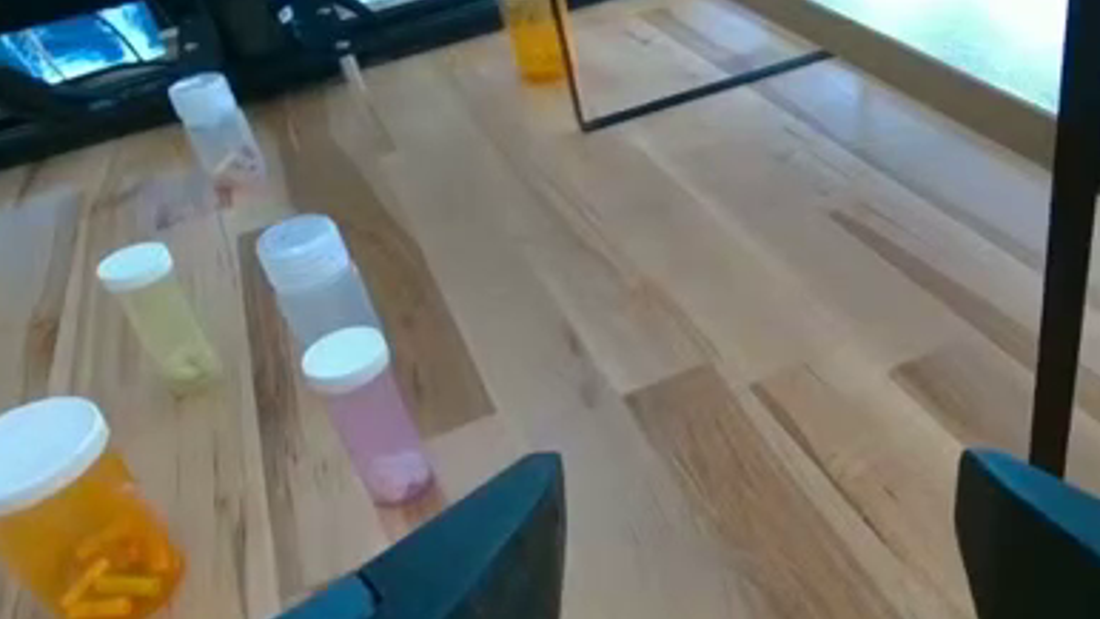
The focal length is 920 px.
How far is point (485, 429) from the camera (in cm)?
34.9
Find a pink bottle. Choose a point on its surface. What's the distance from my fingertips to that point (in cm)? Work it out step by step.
Where the fingertips would meet: at (774, 490), depth ≈ 10.9 cm
Pink bottle: at (349, 375), depth ≈ 28.8 cm
Ahead = object depth − fingertip depth = 28.8 − 10.9 = 17.9 cm
Right of the fingertips ≈ -11.6 cm
Down from the fingertips ≈ -0.6 cm
Straight-line distance = √(ahead² + right² + down²) = √(17.9² + (-11.6)² + (-0.6)²) = 21.3 cm
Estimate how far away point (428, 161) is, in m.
0.550
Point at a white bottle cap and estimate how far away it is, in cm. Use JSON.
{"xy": [15, 460], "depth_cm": 26.4}
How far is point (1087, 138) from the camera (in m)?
0.166
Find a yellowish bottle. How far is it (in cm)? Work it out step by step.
Location: (141, 266)
Edges: (126, 250), (195, 387)
Span in pixels = √((195 − 126)² + (387 − 250)²) = 153 px
Physical span ≈ 6.4 cm
Distance = focal length × physical span / span in pixels = 920 × 6.4 / 153 = 38.5 cm
